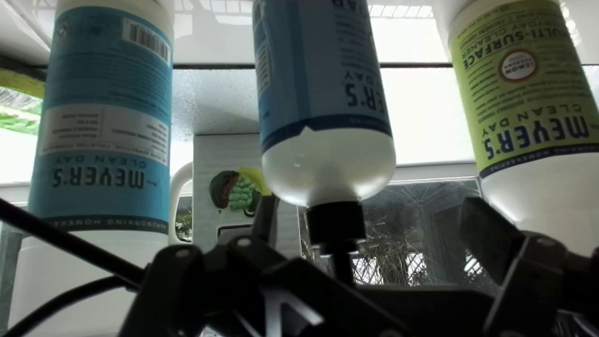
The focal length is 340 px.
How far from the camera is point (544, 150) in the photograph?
0.594ft

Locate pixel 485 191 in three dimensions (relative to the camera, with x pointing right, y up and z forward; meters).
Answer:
(0.115, -0.013, 0.215)

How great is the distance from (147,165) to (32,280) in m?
0.064

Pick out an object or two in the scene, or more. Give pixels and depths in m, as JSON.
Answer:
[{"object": "white box-like container", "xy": [248, 159], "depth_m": 0.381}]

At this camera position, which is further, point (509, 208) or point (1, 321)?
point (1, 321)

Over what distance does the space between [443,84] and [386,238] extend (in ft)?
1.174

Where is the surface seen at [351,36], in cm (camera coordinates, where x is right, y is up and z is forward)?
(2.4, 6.4, 16.4)

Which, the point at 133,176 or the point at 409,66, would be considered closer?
the point at 133,176

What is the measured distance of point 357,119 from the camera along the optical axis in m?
0.150

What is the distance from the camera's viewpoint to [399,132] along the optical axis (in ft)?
1.460

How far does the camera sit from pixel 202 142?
380mm

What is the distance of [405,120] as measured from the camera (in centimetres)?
40.6

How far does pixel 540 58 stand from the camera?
194 mm

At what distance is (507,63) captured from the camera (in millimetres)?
200

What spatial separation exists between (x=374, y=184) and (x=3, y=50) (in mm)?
257

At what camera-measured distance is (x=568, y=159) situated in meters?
0.178

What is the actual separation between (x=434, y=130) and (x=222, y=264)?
39.9 centimetres

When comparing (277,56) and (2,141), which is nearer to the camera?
(277,56)
